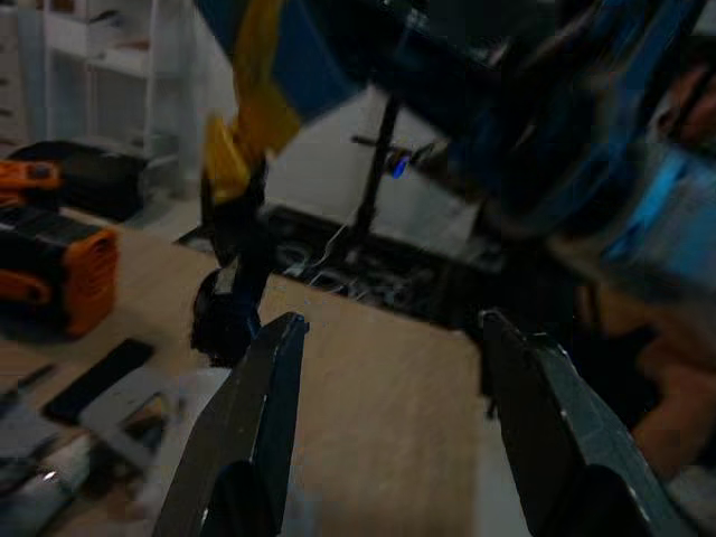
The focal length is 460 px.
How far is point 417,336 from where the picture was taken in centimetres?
46.4

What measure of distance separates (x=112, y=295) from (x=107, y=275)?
2.3 centimetres

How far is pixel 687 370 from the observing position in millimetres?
887

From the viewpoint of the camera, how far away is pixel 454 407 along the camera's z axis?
0.381 meters

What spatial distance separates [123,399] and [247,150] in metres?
0.191

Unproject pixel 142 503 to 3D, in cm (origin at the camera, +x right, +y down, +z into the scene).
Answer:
(-11.2, 12.1, 22.9)

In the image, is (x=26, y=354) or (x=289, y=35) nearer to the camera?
(x=289, y=35)

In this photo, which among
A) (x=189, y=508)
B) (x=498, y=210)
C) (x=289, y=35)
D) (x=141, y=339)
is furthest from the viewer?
(x=141, y=339)

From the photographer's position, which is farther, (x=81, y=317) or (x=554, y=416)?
(x=81, y=317)

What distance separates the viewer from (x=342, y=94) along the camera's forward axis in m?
0.137

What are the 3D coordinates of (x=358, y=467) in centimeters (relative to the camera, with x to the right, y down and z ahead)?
(-0.2, 13.5, 30.5)

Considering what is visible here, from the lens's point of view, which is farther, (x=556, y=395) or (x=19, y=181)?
(x=19, y=181)

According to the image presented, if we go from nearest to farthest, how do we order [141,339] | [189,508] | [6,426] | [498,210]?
1. [189,508]
2. [498,210]
3. [6,426]
4. [141,339]

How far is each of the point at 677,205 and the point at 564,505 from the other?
146 mm

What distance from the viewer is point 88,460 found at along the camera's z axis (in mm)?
248

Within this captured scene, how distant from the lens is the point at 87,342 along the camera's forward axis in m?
0.349

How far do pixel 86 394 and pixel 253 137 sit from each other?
0.809ft

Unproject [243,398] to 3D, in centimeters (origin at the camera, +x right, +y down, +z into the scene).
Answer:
(-1.9, 2.2, 7.4)

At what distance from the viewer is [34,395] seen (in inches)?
11.66

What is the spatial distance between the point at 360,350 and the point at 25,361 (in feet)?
0.852

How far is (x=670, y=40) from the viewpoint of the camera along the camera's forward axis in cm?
13.0

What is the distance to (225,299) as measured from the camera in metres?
0.232

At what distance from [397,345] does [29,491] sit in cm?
29.9
